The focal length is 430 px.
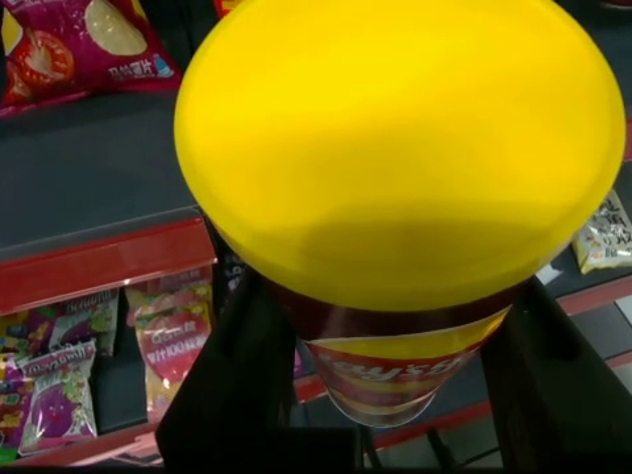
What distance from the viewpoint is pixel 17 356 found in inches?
27.97

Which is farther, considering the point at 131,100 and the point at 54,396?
the point at 54,396

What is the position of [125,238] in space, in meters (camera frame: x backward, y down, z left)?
(-0.315, 0.002, 0.134)

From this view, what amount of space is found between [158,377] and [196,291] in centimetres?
14.5

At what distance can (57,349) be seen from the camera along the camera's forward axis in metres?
0.698

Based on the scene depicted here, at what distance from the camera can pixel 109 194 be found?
1.135 ft

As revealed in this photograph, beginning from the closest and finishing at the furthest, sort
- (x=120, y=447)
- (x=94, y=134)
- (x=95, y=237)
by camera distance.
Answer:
1. (x=95, y=237)
2. (x=94, y=134)
3. (x=120, y=447)

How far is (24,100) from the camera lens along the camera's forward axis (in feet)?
1.383

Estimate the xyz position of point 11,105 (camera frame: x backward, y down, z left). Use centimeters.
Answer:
(-42.4, -12.2, 28.3)

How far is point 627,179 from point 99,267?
3.123ft

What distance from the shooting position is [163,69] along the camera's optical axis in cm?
42.2

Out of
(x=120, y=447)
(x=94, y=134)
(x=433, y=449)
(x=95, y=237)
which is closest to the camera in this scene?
(x=95, y=237)

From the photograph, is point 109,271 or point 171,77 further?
point 171,77

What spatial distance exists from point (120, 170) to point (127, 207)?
0.047 metres

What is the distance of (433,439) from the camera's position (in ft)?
3.128

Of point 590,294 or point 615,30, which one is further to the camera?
point 590,294

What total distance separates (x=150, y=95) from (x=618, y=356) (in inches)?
45.89

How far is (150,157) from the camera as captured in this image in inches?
14.60

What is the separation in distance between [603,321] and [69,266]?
1.201m

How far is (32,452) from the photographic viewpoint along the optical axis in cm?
62.3

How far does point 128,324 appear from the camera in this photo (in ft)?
2.383

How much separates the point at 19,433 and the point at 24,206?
48.0 cm

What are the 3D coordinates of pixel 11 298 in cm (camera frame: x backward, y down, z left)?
(-32.4, 4.4, 21.7)
